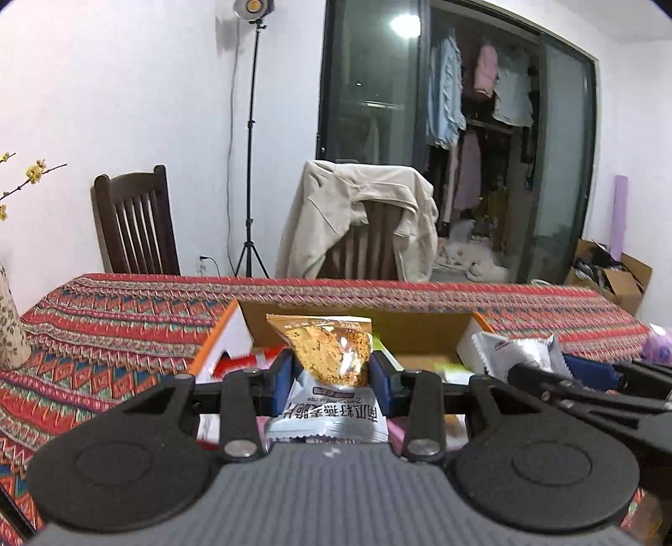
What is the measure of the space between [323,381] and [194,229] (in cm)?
138.8

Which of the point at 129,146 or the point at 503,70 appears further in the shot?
the point at 503,70

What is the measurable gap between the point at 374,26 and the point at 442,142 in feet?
3.65

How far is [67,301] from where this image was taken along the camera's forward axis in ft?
1.53

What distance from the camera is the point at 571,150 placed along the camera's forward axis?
1.87 m

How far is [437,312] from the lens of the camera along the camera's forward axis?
40.4 cm

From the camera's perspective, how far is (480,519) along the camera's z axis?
0.04 metres

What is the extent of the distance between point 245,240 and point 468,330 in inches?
62.91

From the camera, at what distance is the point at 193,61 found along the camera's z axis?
3.467 ft

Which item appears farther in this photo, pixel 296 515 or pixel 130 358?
pixel 130 358

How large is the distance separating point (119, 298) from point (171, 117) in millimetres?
848

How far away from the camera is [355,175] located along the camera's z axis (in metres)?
1.11

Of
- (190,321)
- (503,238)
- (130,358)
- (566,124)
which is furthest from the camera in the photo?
(503,238)

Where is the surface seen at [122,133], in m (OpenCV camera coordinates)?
(-0.625, -0.434, 0.703)

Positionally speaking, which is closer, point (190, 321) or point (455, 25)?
point (190, 321)

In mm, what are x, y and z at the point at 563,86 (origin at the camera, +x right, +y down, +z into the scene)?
(1859, -1561, 1648)

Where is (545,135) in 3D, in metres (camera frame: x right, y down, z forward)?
(1.637, -1.115, 1.824)

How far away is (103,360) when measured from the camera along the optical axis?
1.121 ft

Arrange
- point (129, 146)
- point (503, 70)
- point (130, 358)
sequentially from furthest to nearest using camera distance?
1. point (503, 70)
2. point (129, 146)
3. point (130, 358)

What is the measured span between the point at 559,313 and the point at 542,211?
6.768 ft

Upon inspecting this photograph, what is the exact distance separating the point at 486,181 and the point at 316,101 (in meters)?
2.63

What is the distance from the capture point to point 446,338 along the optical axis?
0.42 meters

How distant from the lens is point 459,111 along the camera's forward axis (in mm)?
2184
